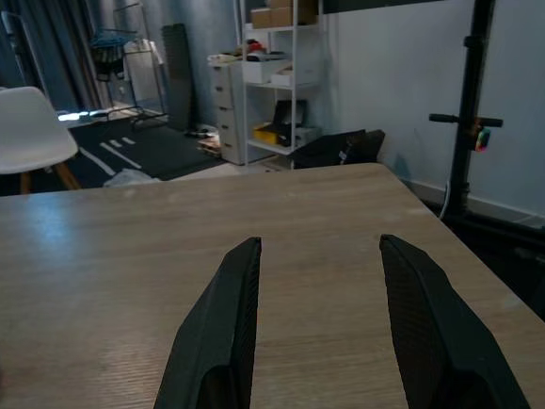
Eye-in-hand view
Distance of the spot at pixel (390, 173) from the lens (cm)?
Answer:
The spot at pixel (390, 173) sits about 61.7 centimetres away.
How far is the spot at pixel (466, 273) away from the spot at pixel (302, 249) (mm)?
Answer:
My estimate is 170 millimetres.
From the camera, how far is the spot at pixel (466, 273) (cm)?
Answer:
Around 37.5 centimetres.
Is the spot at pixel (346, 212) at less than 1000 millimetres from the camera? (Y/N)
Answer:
Y
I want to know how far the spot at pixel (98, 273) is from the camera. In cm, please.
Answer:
Maybe 41.6 centimetres.
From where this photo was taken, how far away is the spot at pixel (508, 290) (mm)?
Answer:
Somewhere near 347 millimetres.
